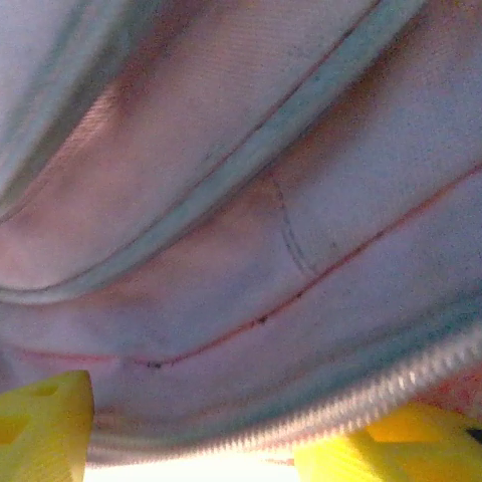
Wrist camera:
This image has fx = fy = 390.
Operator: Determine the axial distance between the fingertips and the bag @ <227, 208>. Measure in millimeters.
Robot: 16 mm more.
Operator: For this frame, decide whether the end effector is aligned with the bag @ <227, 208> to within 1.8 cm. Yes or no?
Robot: no
